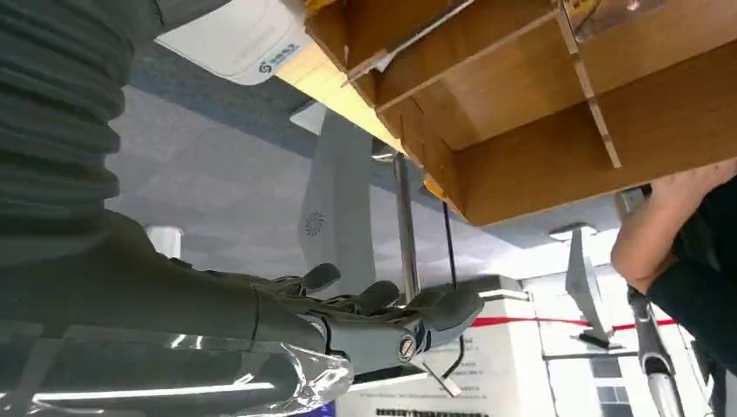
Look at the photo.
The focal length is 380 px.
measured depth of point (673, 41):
19.6 cm
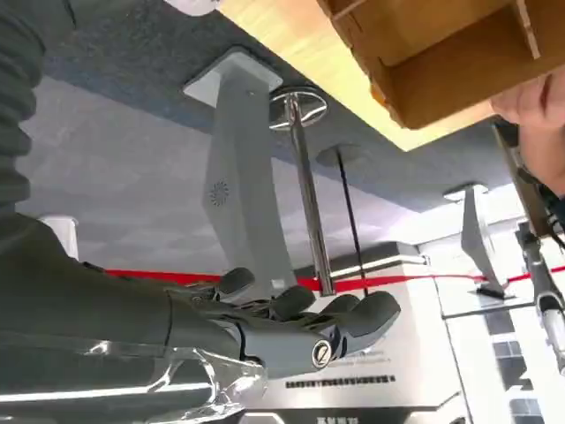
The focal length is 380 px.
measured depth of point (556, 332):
156.7 cm
